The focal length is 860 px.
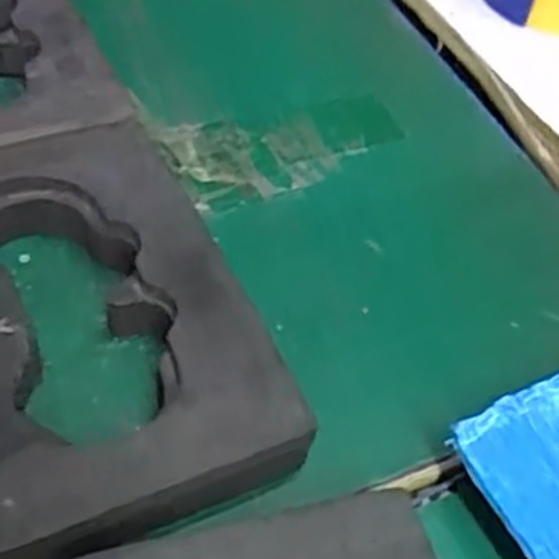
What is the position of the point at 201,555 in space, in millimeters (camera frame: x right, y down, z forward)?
(-27, 95, 297)

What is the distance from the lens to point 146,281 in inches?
14.97

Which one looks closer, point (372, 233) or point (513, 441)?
point (513, 441)

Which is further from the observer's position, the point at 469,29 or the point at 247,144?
the point at 469,29

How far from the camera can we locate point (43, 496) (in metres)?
0.305

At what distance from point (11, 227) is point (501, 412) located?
242 millimetres

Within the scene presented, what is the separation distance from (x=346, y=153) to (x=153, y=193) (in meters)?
0.133

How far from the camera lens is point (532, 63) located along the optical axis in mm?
582

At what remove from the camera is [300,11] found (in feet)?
1.858

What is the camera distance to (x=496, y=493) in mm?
327

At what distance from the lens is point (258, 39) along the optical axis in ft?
1.780

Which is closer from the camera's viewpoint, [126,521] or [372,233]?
[126,521]

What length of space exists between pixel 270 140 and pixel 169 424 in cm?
21.3

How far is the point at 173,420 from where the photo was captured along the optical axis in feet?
1.082

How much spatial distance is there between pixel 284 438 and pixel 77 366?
0.108 metres

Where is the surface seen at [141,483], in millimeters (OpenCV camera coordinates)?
(-50, 74, 314)

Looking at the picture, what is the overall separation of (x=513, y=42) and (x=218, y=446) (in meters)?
0.381

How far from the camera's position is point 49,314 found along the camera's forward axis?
404mm

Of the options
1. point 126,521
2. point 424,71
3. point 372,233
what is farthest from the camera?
point 424,71

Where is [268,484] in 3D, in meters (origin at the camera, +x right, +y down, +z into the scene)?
(-0.004, 0.085, 0.356)

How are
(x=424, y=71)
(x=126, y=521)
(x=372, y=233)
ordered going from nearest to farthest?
(x=126, y=521) → (x=372, y=233) → (x=424, y=71)

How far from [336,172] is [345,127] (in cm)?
3.4

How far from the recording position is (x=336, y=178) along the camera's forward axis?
478mm
